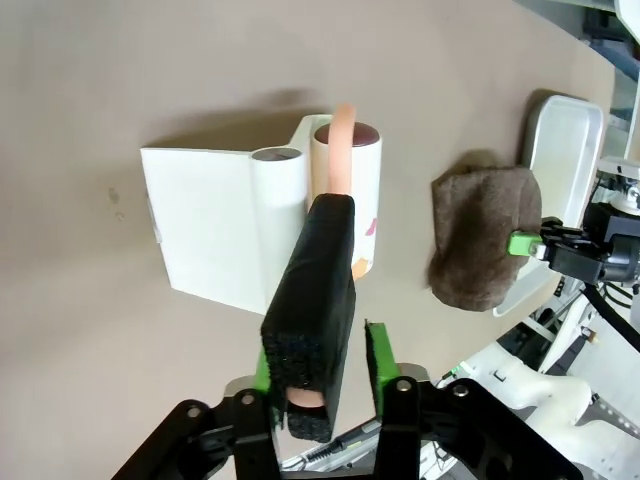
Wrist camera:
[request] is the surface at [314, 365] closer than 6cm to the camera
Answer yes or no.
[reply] No
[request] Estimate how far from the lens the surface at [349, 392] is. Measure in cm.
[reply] Roughly 46.3cm
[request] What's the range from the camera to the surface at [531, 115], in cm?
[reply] Roughly 40.0cm
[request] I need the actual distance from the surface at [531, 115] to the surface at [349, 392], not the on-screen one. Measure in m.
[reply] Roughly 0.445m
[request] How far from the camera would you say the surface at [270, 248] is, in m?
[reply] Roughly 0.171m
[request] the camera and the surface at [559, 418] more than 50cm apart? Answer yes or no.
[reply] Yes
